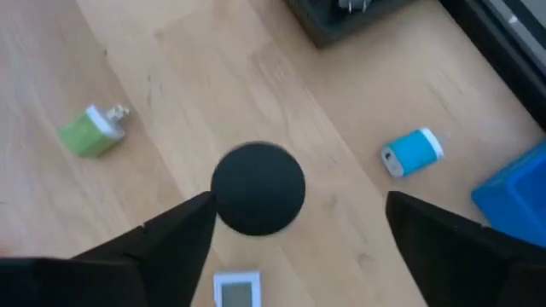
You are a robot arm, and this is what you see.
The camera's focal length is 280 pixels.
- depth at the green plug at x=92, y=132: 0.206 meters
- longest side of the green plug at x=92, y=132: 0.051 meters
